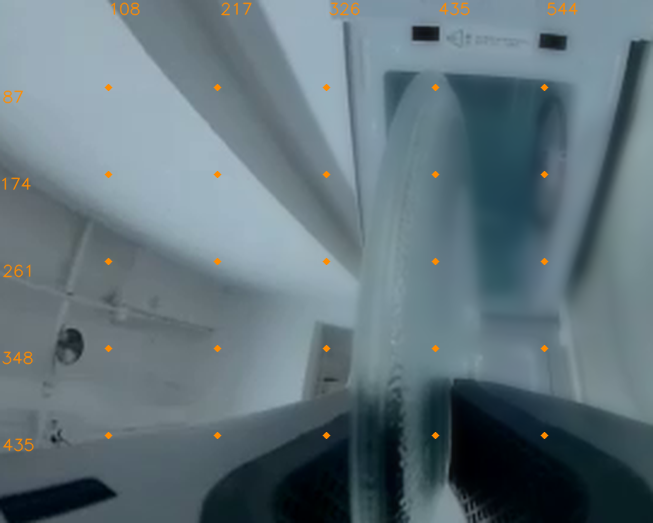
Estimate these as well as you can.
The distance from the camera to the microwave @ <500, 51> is 0.23 meters.
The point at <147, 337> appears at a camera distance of 3.18 meters.
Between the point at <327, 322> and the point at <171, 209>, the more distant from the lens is the point at <327, 322>.
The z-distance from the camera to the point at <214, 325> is 3.71 meters.
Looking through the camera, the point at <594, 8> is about 0.16 meters away.
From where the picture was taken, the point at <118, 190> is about 1.54 meters away.
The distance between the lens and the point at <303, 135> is 1.07 meters.
